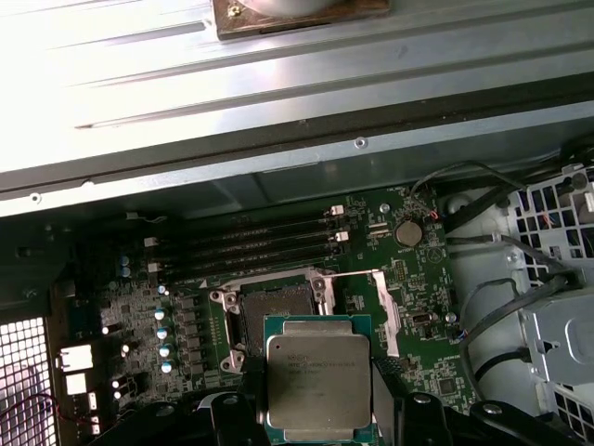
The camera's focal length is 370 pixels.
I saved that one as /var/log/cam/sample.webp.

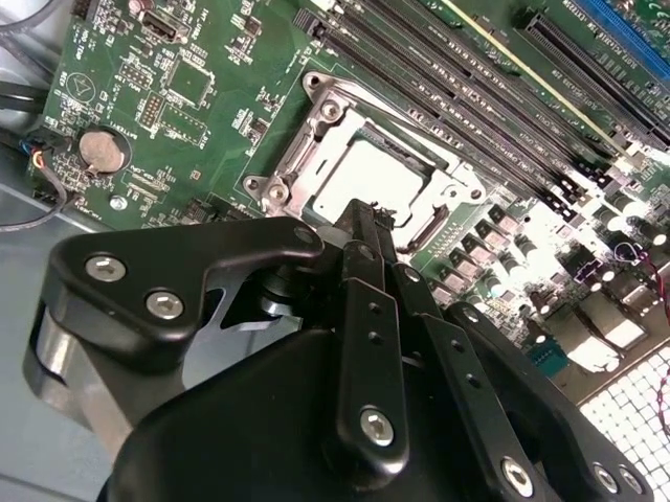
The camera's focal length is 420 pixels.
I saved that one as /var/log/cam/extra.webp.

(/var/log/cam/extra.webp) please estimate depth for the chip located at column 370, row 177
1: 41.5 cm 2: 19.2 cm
2: 19.2 cm
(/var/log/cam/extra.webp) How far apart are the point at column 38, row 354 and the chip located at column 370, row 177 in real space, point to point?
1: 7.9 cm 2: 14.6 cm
2: 14.6 cm
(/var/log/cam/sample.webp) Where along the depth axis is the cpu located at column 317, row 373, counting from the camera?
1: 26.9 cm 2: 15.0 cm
2: 15.0 cm
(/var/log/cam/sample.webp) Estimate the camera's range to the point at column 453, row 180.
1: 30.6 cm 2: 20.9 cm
1: 30.6 cm
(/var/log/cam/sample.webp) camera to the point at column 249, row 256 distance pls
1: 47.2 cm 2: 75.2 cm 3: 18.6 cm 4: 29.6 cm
4: 29.6 cm
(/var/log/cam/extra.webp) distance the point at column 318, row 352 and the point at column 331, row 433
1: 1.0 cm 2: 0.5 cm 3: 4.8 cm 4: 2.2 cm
4: 2.2 cm
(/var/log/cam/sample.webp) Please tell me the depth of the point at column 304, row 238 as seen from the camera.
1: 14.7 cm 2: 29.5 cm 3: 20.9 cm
2: 29.5 cm
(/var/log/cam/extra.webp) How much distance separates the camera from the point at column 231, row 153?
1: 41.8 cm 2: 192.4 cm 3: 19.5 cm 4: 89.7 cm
3: 19.5 cm
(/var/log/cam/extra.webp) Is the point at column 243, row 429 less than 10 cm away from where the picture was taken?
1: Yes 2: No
1: Yes
